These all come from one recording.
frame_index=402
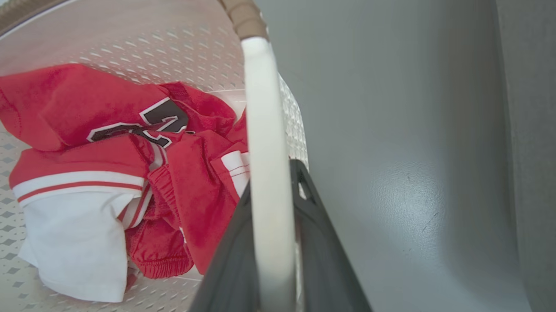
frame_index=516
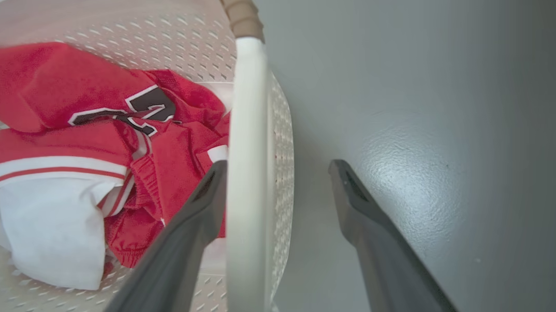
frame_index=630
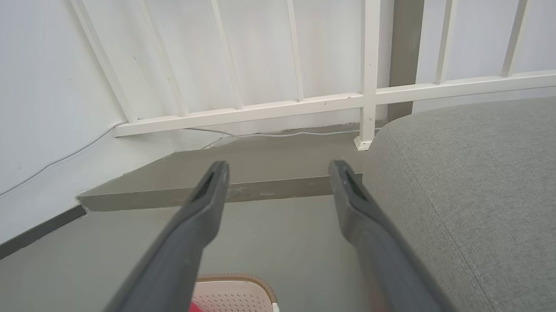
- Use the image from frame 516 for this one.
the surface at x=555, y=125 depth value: 0.171 meters.
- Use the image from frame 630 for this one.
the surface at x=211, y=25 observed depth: 0.878 meters.
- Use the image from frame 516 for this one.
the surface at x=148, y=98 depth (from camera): 0.206 meters.
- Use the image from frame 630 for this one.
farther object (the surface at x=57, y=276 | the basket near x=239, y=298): The surface at x=57, y=276.
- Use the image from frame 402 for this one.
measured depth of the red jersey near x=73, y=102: 0.183 meters.
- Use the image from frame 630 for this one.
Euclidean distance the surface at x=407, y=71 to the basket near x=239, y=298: 0.889 meters.
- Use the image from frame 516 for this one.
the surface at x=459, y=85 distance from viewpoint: 0.206 meters.
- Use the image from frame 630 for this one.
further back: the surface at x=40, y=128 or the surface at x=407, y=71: The surface at x=407, y=71.
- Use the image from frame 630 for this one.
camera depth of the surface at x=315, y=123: 1.048 meters.
